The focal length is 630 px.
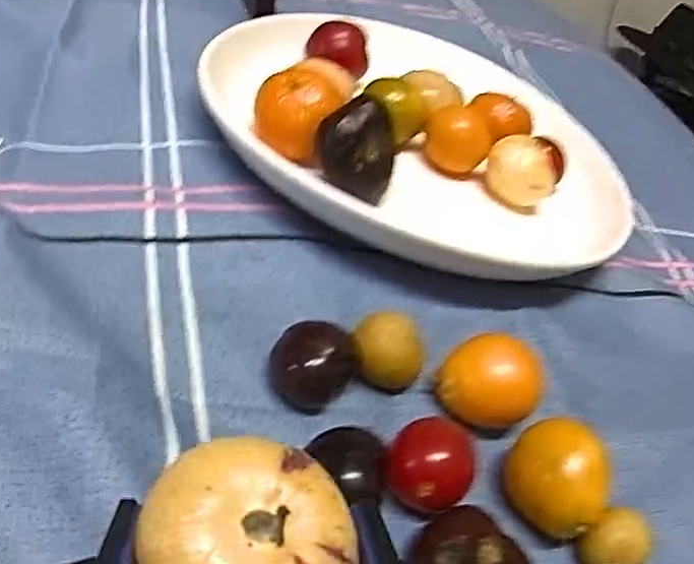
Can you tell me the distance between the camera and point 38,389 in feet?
0.577

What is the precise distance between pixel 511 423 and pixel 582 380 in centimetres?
6.4

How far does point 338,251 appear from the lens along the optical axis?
0.278m

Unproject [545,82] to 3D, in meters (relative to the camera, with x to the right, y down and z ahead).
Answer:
(0.175, -0.173, 0.504)

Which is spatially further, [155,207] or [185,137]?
[185,137]

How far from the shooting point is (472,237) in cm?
31.3

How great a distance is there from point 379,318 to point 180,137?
6.00 inches

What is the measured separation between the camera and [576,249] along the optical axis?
32.3 cm

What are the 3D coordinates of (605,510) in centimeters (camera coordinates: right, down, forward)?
(9.5, 7.8, 20.0)

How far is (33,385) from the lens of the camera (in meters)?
0.177

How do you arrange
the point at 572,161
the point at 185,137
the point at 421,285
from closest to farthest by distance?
the point at 421,285 < the point at 185,137 < the point at 572,161

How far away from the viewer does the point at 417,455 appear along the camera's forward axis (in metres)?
0.188

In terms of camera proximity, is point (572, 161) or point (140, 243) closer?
point (140, 243)

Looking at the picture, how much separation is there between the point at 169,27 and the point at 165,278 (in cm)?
25.7

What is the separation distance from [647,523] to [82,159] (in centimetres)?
29.0

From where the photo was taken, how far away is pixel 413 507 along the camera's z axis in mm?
189

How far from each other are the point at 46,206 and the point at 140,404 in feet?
0.379

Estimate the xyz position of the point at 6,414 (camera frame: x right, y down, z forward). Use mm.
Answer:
(-105, 40, 169)

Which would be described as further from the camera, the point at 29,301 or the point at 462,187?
the point at 462,187

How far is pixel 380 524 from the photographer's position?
0.358ft

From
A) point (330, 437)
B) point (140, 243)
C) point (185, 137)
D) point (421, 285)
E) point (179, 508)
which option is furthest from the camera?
point (185, 137)

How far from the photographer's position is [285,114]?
0.288m

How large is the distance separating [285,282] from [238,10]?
1.055 feet
